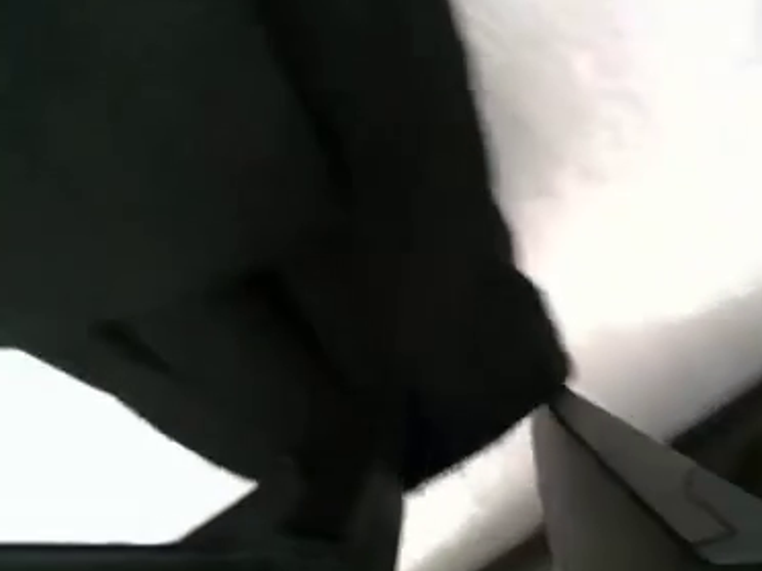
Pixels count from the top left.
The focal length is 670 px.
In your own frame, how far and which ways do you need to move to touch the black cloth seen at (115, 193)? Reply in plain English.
Move the gripper 69mm left, 28mm up and 37mm forward.

